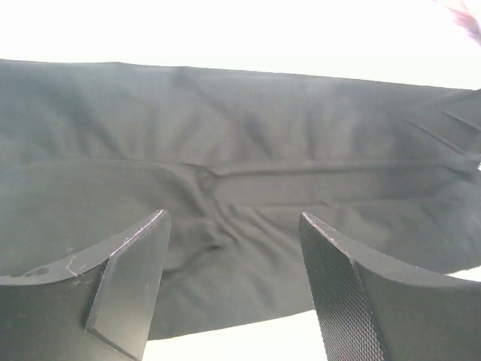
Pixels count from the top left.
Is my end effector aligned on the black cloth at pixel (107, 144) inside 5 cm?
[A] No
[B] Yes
A

